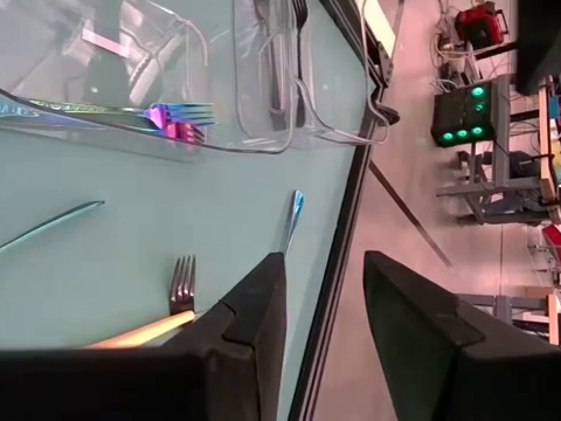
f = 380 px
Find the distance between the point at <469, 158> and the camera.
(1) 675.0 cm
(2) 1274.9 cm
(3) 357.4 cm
3
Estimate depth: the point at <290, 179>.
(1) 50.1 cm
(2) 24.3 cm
1
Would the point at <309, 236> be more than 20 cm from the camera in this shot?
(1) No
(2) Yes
2
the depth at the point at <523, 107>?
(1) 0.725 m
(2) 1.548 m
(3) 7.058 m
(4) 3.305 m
4
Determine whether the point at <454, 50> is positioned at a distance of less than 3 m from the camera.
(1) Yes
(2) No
2
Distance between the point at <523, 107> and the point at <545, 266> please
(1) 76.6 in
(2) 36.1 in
1
